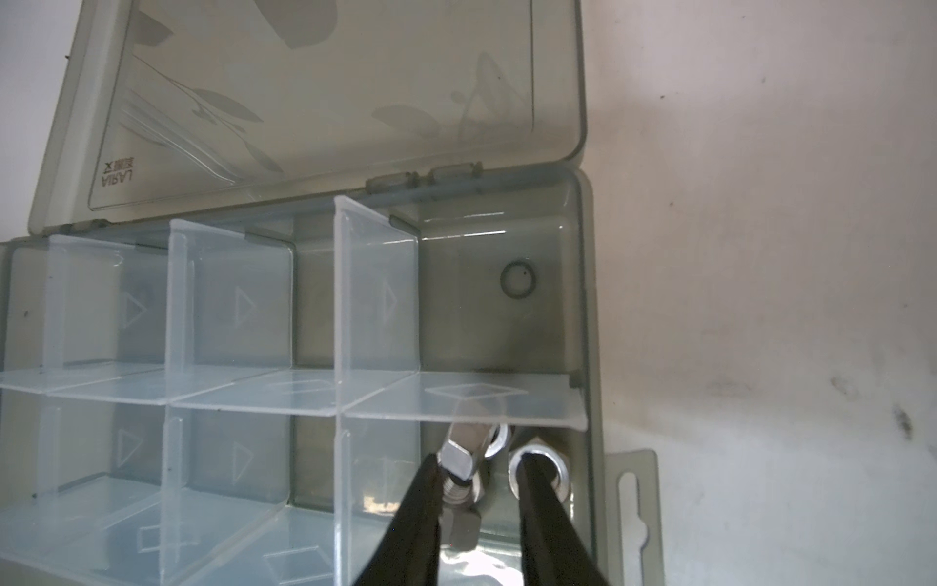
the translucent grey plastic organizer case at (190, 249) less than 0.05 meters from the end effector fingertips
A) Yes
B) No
B)
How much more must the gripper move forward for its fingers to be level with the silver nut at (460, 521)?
11 millimeters
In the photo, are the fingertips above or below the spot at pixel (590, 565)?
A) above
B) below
A)
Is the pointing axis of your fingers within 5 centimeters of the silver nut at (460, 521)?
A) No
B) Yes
B)
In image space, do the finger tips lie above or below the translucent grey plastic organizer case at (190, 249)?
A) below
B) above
A)
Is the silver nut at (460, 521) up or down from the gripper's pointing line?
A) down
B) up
A)
